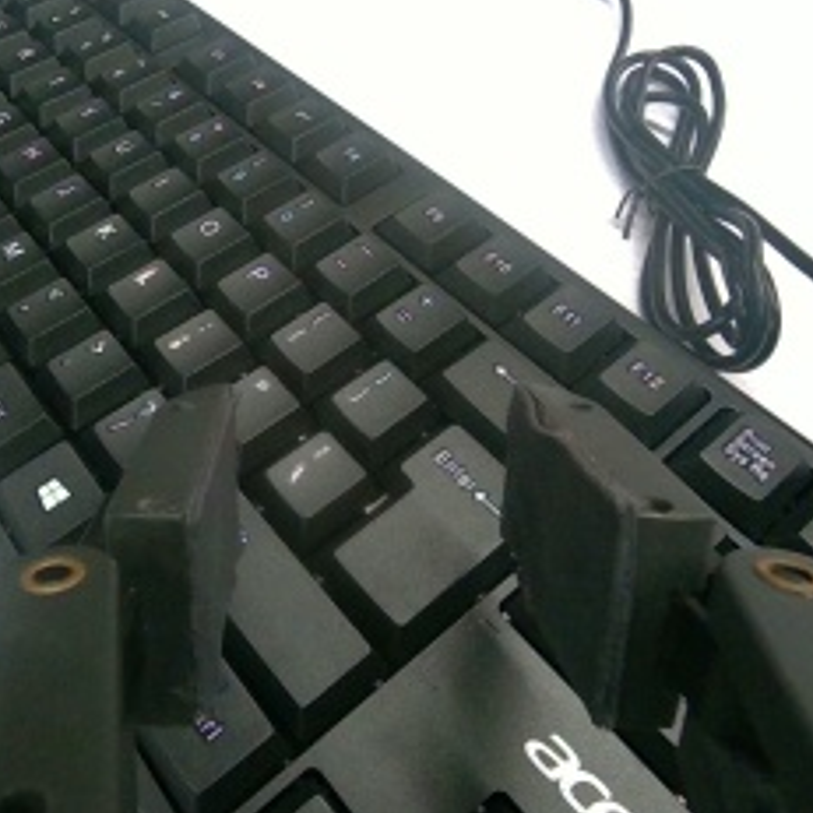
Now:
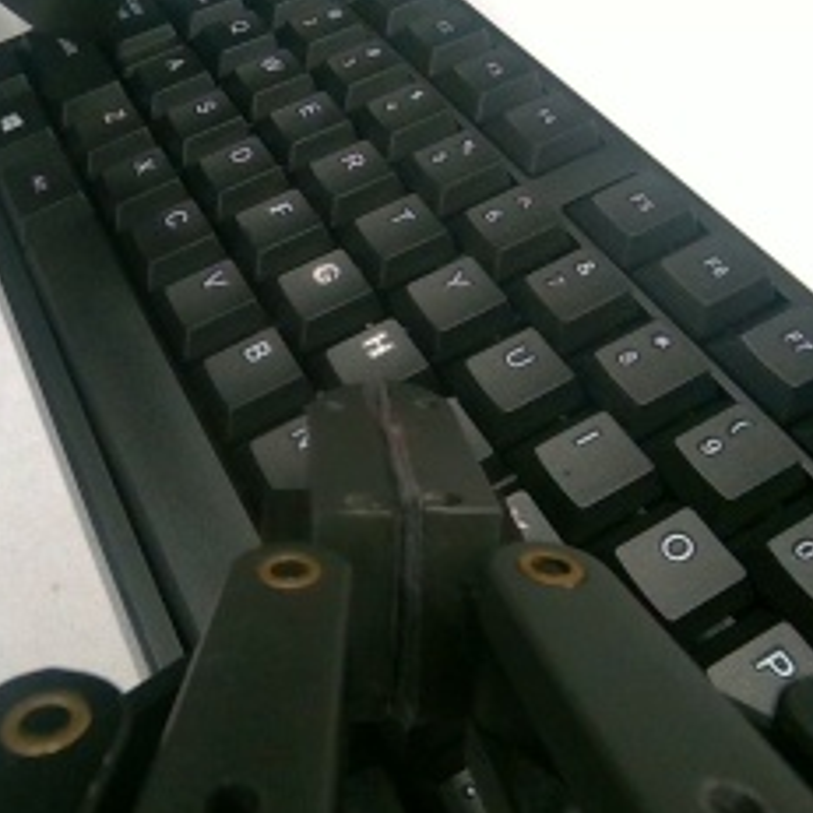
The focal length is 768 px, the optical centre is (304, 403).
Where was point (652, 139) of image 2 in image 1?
[266, 38]
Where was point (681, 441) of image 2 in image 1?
[219, 173]
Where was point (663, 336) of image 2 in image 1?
[218, 123]
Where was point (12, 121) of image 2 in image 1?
out of view
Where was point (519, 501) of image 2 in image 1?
[114, 219]
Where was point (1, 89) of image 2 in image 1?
out of view
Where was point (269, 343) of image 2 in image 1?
out of view
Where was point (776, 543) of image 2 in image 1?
[267, 215]
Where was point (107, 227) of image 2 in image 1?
out of view
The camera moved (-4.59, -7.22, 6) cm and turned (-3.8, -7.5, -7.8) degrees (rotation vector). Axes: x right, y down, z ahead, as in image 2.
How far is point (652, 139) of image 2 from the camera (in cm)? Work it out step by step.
Match in image 1: (266, 38)
Lens distortion: small
Without the rotation = (266, 38) rotated by (3.8, 7.5, 7.8) degrees = (423, -24)
Shift in x = 423 − 652 = -229 px
Pixels from centre = 423 − 304 = 119 px
Depth = (focal length × move right − pixels from centre × move ahead) ÷ shift = (768 × (-4.59) − 119 × 6) ÷ (-229) = (-3525.12 − 714) ÷ (-229) = -4239.12 ÷ (-229) = 18.5 cm
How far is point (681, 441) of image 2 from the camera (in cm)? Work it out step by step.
Match in image 1: (219, 173)
Lens distortion: small
Without the rotation = (219, 173) rotated by (3.8, 7.5, 7.8) degrees = (355, 114)
Shift in y = 114 − 441 = -327 px
Pixels from centre = 114 − 403 = -289 px
Depth = (focal length × move down − pixels from centre × move ahead) ÷ shift = (768 × (-7.22) − (-289) × 6) ÷ (-327) = (-5544.96 − (-1734)) ÷ (-327) = -3810.96 ÷ (-327) = 11.7 cm
